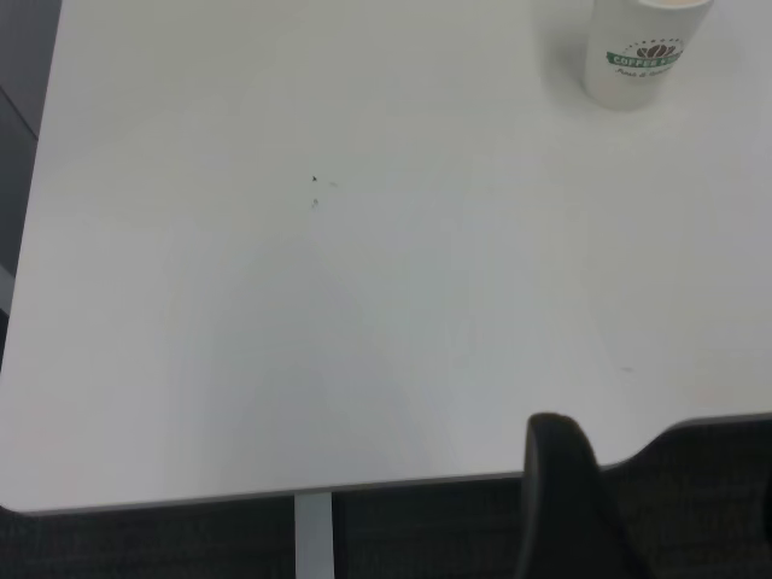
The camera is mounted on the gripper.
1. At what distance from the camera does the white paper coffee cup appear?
51.6 centimetres
